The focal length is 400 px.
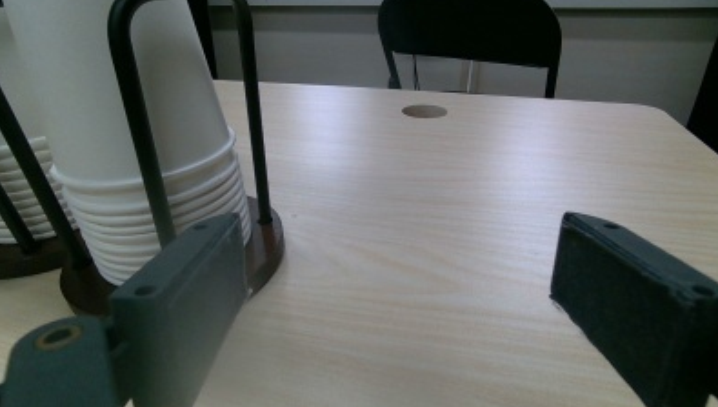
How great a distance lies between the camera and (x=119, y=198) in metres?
0.157

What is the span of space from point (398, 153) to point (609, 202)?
0.158m

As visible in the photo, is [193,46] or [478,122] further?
[478,122]

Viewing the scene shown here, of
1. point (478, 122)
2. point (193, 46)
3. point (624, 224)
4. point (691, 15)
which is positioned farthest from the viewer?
point (691, 15)

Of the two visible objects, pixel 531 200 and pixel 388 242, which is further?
pixel 531 200

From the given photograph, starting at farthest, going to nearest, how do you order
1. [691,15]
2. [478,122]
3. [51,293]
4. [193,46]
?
[691,15], [478,122], [51,293], [193,46]

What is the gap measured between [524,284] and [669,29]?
151.6 cm

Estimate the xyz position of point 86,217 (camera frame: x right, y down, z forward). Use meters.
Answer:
(-0.113, 0.006, 0.164)

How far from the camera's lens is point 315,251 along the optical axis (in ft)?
0.719

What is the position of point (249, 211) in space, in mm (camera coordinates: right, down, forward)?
(-63, 5, 231)

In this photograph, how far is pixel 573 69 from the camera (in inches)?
54.09

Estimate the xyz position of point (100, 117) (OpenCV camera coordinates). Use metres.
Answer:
(-0.093, -0.031, 0.143)

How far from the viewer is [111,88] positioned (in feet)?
0.460

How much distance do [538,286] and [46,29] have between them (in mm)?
222

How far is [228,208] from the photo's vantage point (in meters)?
0.185

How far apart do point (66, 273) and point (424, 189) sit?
0.693ft

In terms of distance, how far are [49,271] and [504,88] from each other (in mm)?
1493

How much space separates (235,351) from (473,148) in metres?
0.257

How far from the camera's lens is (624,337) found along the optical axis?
2.46 inches

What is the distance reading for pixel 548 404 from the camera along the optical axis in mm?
138

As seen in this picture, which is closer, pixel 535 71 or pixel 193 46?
pixel 193 46

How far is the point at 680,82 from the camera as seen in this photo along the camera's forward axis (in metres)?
1.306

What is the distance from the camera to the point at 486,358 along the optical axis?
15.5 cm
